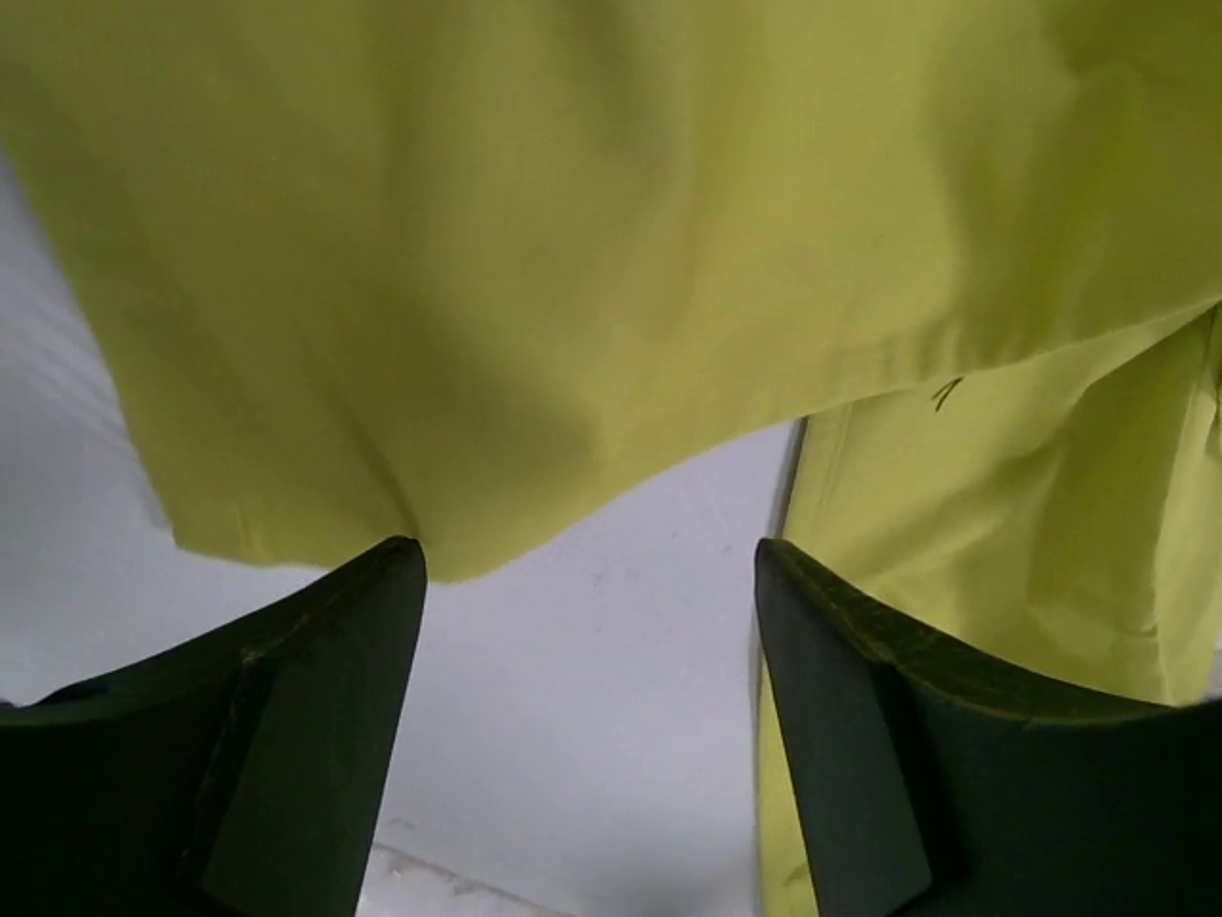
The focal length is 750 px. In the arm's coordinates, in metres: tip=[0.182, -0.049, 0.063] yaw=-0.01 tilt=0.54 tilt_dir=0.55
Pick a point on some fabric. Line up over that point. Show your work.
Fabric: pixel (426, 268)
Going straight down, the gripper lands at: (507, 437)
Offset right in the image ≈ -0.012 m
Offset up in the image ≈ 0.043 m
Image right, in the arm's axes = (cos(yaw), sin(yaw)) = (cos(-0.01), sin(-0.01)) = (1.000, -0.010)
Image up, in the arm's axes = (-sin(yaw), cos(yaw)) = (0.010, 1.000)
Move = offset right · image right + offset up · image up = -0.012 · (1.000, -0.010) + 0.043 · (0.010, 1.000) = (-0.012, 0.043) m
Goal = tip + move = (0.182, -0.049) + (-0.012, 0.043) = (0.170, -0.006) m
Length of the move = √((-0.012)² + 0.043²) = 0.045 m
Lined up before the move (within 0.02 m)? 0.045 ≥ 0.02, so no
